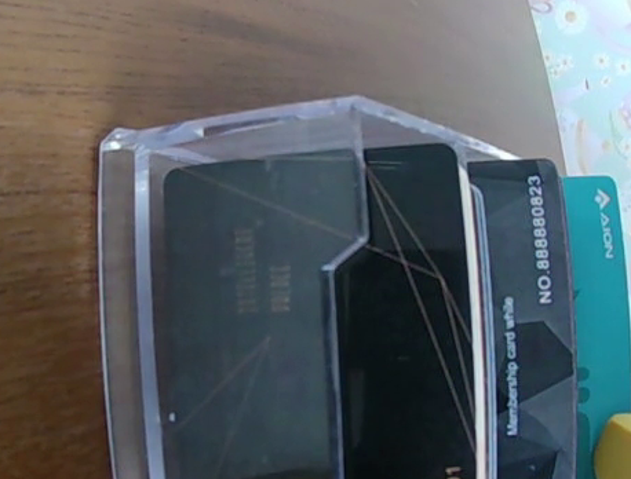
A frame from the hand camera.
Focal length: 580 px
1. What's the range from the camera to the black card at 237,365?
91 mm
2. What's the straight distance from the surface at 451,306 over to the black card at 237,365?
35 mm
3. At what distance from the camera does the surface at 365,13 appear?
200 mm
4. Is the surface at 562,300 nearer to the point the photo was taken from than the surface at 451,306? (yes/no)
no
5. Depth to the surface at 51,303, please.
91 mm
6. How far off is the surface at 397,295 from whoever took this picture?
87 mm
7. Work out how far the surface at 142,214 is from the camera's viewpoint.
108 mm
